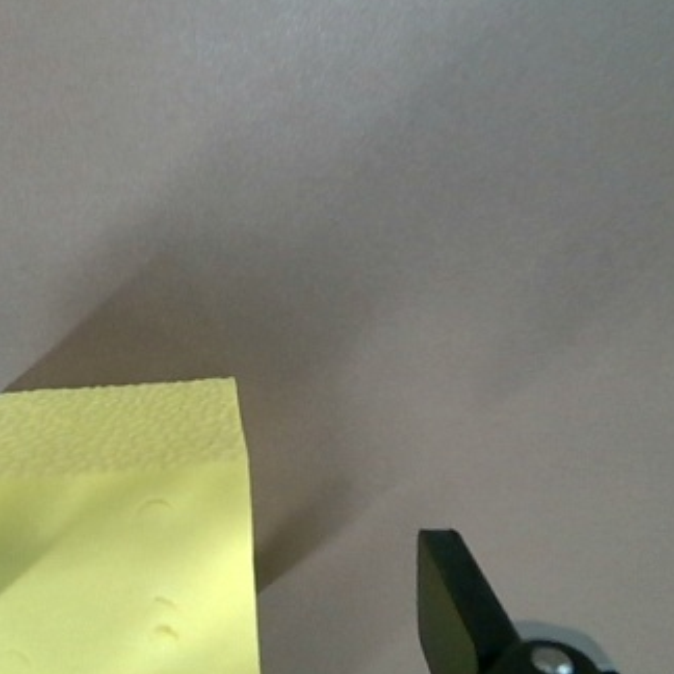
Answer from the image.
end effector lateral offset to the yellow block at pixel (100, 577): left by 0.5 inches
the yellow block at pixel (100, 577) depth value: 5.8 inches
